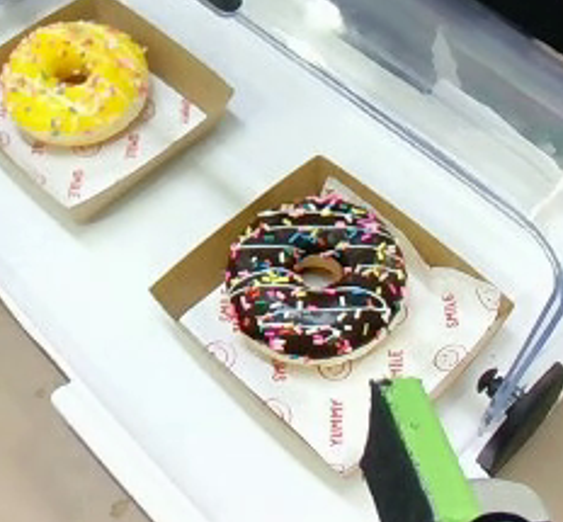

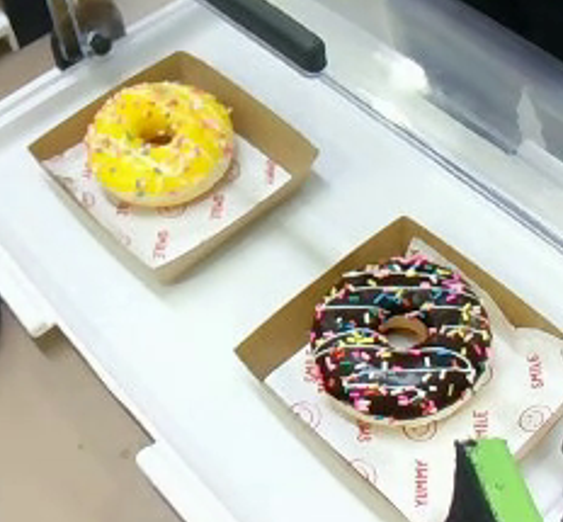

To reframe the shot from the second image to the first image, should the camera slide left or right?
right
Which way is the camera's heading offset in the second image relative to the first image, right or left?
left
